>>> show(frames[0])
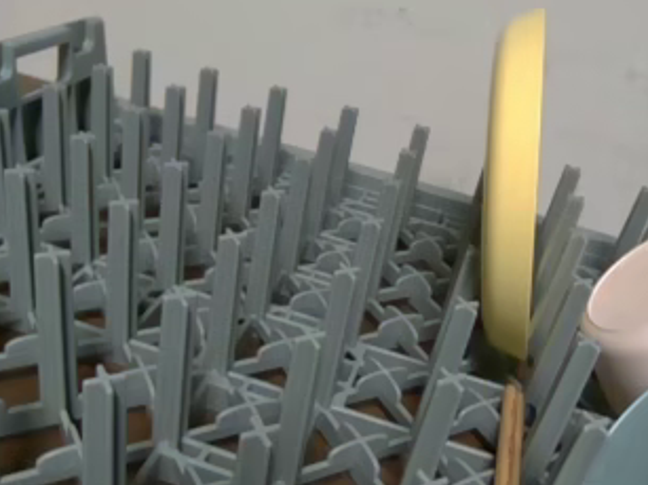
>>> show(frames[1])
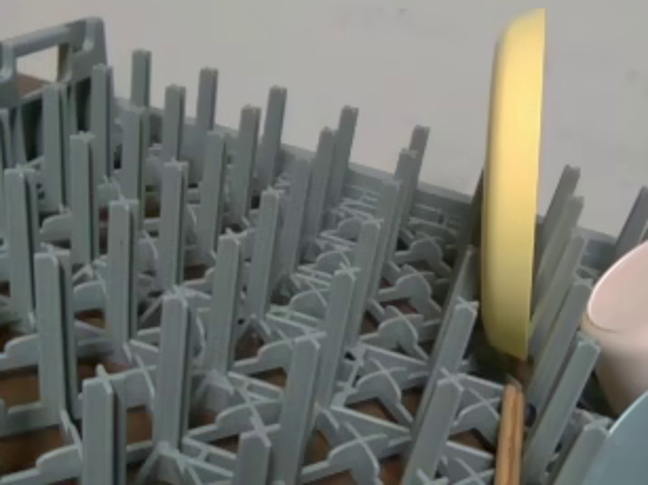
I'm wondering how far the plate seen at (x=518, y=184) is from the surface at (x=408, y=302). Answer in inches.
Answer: 6.3
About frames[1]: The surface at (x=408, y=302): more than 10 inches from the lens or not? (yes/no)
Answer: Yes.
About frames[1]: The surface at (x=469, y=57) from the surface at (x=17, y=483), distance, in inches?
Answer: 17.9
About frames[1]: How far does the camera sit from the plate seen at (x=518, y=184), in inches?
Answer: 11.2
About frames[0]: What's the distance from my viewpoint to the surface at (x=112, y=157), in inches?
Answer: 20.6
